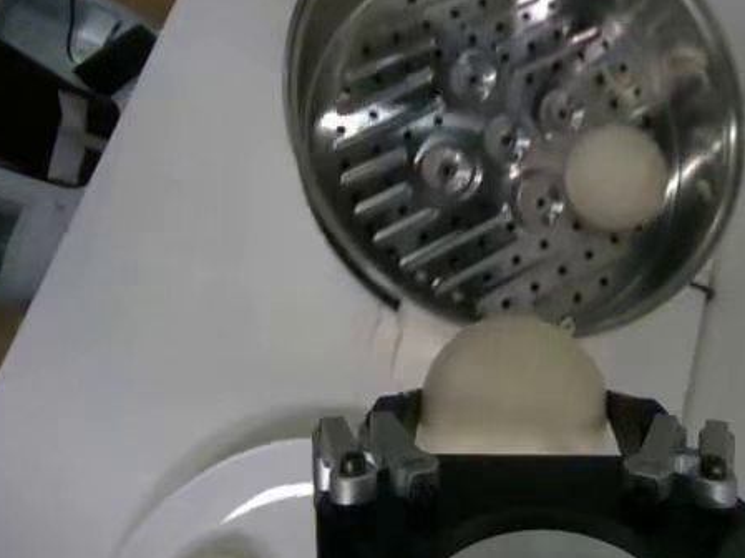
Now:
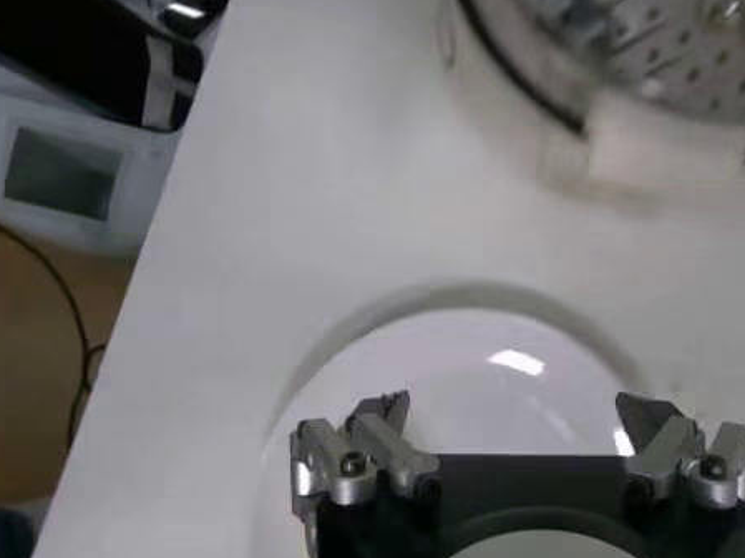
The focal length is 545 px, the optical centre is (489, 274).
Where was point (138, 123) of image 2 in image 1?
[44, 175]
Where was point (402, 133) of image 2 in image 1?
[277, 261]
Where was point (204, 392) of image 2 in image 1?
[53, 511]
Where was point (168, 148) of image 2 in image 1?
[70, 205]
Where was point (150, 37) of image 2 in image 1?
[63, 92]
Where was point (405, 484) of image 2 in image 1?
on the gripper
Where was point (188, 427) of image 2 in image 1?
[31, 547]
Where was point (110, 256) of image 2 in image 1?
[1, 301]
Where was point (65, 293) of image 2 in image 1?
out of view
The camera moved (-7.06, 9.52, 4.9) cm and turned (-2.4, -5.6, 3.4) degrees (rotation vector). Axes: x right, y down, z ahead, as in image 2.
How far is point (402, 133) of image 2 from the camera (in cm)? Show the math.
In image 1: (277, 261)
Lens distortion: small
Corrected for the turn = (277, 261) rotated by (2.4, 5.6, -3.4) degrees = (335, 250)
Parallax in y = 250 - 133 = 117 px
Pixels from centre = 250 - 274 = -24 px
Depth = (focal length * move down - pixels from centre * move ahead) / parallax = (545 * 9.52 - (-24) * 4.9) / 117 = (5188.4 - (-117.6)) / 117 = 5306 / 117 = 45.4 cm
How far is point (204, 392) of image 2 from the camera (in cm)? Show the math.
In image 1: (53, 511)
Lens distortion: small
Corrected for the turn = (53, 511) rotated by (2.4, 5.6, -3.4) degrees = (153, 491)
Parallax in y = 491 - 392 = 99 px
Pixels from centre = 491 - 274 = 217 px
Depth = (focal length * move down - pixels from centre * move ahead) / parallax = (545 * 9.52 - 217 * 4.9) / 99 = (5188.4 - 1063.3) / 99 = 4125.1 / 99 = 41.7 cm
